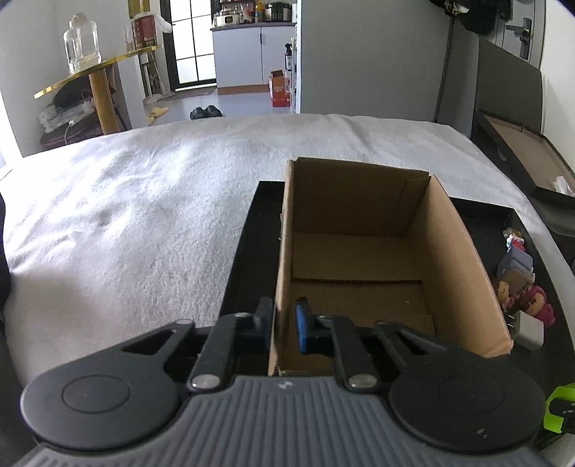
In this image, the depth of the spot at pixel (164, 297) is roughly 0.239 meters.
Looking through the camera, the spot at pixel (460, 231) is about 0.171 meters away.
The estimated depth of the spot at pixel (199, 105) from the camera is 2.084 meters.
